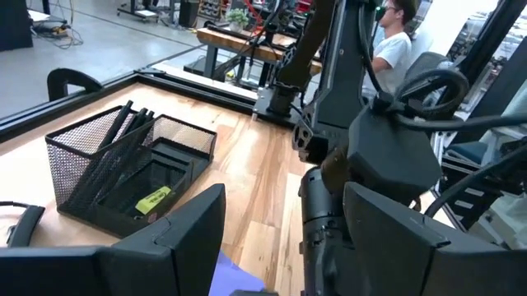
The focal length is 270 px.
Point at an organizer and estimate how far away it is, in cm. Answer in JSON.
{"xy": [145, 168], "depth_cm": 35.5}
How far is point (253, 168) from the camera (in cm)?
47.8
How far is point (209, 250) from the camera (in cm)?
8.3
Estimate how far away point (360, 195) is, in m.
0.091
